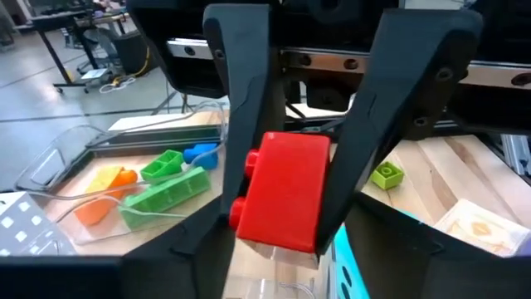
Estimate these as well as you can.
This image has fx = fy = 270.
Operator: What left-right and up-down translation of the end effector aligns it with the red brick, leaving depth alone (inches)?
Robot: Left by 0.2 inches / up by 0.9 inches.
